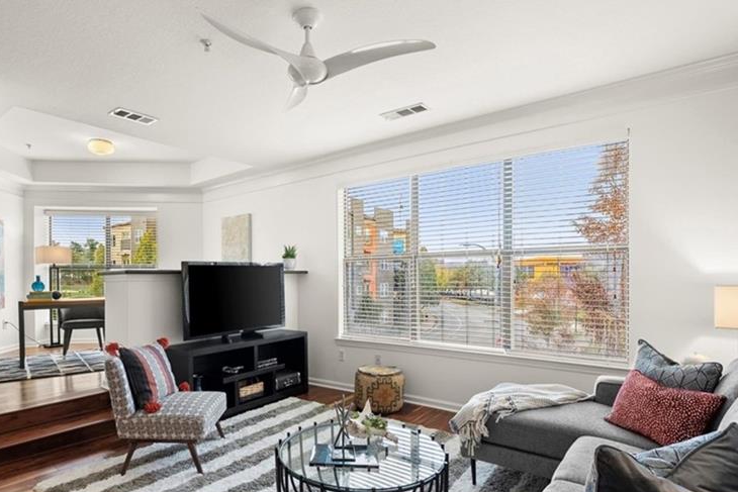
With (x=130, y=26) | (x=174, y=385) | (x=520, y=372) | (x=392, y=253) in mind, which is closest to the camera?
(x=130, y=26)

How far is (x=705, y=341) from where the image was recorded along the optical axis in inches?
134

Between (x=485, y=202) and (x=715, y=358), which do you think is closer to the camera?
(x=715, y=358)

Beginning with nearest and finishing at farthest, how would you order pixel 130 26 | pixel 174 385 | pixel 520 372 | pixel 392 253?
1. pixel 130 26
2. pixel 174 385
3. pixel 520 372
4. pixel 392 253

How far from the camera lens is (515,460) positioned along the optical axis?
2.66 m

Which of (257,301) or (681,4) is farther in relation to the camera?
(257,301)

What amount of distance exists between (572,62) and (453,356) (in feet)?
8.36

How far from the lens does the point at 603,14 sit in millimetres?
2699

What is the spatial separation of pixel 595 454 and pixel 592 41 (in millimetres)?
2532

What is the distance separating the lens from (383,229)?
497cm

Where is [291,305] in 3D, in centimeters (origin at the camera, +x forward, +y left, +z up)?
(542, 94, -72)

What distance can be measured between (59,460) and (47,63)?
267 cm

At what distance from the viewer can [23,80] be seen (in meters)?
3.02

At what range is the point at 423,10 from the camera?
2.55m

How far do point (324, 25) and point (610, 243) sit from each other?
2668 mm

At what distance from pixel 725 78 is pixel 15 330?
8005 mm

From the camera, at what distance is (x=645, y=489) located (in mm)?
1261

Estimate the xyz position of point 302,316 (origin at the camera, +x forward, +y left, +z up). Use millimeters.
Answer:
(5483, 816, -861)

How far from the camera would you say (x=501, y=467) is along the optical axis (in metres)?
2.84

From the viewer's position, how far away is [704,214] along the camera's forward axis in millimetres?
3449

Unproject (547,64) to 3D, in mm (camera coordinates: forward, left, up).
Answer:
(3261, -1131, 1165)

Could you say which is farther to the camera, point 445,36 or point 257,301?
point 257,301

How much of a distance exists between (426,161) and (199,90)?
2230mm
